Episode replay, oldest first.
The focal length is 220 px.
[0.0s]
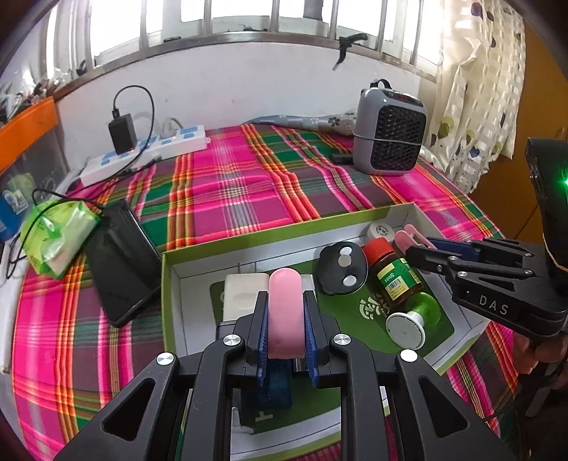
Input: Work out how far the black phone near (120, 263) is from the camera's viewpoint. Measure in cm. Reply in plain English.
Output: Depth: 16.2cm.
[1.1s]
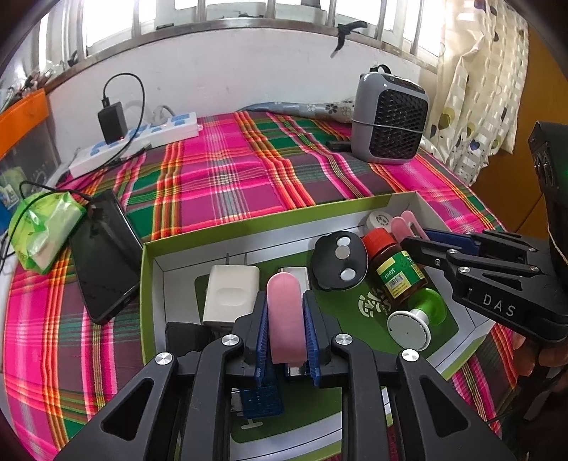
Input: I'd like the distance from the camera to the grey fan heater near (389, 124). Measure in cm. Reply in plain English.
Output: I'd say 22.6cm.
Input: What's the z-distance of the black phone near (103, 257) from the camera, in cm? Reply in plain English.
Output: Roughly 14.2cm.
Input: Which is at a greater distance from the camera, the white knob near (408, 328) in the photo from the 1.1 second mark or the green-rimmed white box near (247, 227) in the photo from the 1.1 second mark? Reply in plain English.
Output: Probably the green-rimmed white box.
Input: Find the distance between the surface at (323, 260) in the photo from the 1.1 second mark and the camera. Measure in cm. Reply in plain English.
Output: Roughly 15.1cm from the viewpoint.
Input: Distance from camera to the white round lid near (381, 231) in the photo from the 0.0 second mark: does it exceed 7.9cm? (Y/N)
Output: Y
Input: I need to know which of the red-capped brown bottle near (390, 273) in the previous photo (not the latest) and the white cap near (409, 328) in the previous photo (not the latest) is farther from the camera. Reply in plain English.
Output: My answer is the red-capped brown bottle.
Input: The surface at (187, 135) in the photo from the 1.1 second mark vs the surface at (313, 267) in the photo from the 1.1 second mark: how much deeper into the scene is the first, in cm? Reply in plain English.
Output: 14.5cm, approximately.
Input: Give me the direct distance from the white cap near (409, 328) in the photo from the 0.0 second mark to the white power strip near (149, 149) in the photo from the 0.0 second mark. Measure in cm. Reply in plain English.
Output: 41.2cm
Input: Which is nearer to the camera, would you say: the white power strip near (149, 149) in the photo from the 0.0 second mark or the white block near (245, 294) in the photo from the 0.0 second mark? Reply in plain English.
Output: The white block is the nearer one.
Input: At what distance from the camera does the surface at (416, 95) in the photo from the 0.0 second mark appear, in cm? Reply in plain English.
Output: The depth is 45.9cm.
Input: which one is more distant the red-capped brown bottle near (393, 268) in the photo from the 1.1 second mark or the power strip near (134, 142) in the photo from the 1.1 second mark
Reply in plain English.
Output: The power strip is deeper.
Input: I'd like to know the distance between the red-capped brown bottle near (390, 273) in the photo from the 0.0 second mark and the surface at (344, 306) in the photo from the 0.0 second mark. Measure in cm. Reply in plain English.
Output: 4.3cm
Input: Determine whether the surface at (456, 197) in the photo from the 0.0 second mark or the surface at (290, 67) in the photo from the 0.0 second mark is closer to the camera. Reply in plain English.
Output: The nearer one is the surface at (456, 197) in the photo from the 0.0 second mark.
